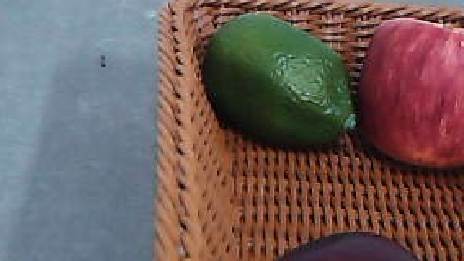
(1) Sweeping across the image from its left edge, which of the red-yellow apple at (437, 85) or the green fruit at (276, 84) would the gripper draw level with first?
Solution: the green fruit
(2) If the green fruit at (276, 84) tows the red-yellow apple behind it, which way is the pair heading in the image, left or right?
Solution: left
